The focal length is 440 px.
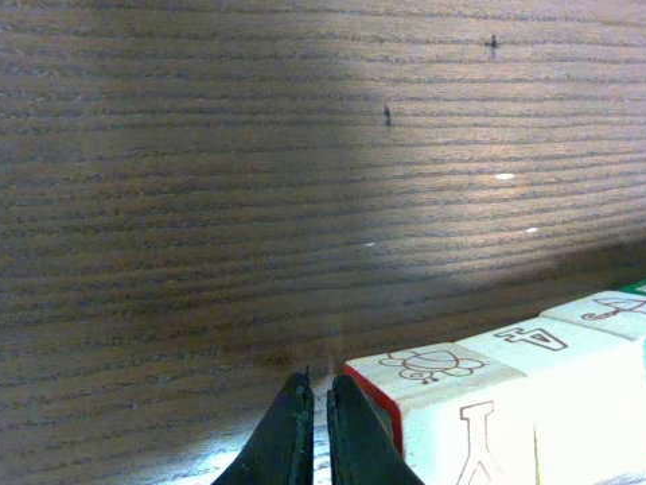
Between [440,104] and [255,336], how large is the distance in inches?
2.91

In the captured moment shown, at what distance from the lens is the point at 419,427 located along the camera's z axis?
0.080 meters

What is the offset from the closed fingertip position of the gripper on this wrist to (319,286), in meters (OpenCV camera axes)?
(0.001, -0.023, 0.009)

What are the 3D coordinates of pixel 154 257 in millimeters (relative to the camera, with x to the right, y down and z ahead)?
(-36, 3, 92)

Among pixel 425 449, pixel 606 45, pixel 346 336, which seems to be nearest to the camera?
pixel 425 449

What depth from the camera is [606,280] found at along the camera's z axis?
134mm

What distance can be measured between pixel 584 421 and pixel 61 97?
127mm

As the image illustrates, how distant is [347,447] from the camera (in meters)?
0.063

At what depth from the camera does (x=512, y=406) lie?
87 mm

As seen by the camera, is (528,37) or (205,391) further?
(528,37)

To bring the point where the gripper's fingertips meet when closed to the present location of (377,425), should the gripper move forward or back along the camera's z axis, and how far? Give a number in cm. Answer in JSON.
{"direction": "back", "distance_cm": 2.5}

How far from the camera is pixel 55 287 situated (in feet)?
0.282

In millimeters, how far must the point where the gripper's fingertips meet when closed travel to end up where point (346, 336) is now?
18

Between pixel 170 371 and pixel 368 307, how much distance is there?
1.88 inches

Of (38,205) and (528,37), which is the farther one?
(528,37)

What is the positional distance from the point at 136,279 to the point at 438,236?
73 mm

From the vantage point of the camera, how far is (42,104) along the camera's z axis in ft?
0.275

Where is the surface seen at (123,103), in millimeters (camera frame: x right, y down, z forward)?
(-41, -28, 89)

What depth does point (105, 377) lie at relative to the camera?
0.090 meters

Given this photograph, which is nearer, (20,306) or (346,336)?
(20,306)

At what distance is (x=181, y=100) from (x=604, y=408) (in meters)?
0.113

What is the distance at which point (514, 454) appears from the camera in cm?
8.7

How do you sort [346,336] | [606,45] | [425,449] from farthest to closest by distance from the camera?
[606,45]
[346,336]
[425,449]

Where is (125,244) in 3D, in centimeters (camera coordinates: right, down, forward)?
(-4.1, 0.0, 9.0)

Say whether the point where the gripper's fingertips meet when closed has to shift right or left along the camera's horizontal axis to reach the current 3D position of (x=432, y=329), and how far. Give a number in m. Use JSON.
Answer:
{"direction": "right", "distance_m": 0.030}

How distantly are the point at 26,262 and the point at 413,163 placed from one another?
0.290ft

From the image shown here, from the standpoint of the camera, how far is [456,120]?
0.375 feet
